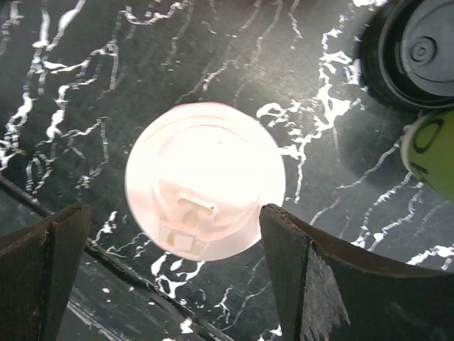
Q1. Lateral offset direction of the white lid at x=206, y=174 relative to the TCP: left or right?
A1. right

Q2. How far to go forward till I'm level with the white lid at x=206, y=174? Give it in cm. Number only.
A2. 2.3

